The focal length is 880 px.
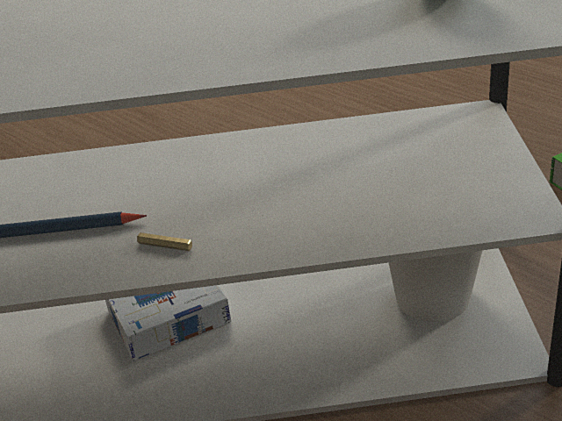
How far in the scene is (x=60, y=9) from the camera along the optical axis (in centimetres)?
58.7

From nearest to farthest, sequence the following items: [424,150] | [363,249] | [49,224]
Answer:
[363,249] < [49,224] < [424,150]

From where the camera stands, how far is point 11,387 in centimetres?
68.5

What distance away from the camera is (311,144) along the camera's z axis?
0.68 m

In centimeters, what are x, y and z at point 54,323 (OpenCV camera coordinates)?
(-18.8, 9.4, 73.9)

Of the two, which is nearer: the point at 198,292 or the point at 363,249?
the point at 363,249

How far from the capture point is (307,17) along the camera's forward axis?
0.54m

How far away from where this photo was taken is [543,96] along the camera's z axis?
973mm

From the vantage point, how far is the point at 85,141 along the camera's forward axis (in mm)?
983

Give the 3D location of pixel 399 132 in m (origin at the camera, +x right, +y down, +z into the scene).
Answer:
(0.091, -0.061, 0.679)

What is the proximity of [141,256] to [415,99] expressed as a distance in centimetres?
50.1

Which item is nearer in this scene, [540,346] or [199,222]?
[199,222]

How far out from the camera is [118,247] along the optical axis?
1.949ft

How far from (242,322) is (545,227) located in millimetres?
264

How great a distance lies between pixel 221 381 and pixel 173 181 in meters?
0.15

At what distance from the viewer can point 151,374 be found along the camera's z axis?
26.86 inches

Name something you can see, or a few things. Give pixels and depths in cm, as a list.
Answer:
- pen (35, 227): 60.8 cm
- box (167, 317): 69.2 cm

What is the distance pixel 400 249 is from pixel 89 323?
29.8 centimetres
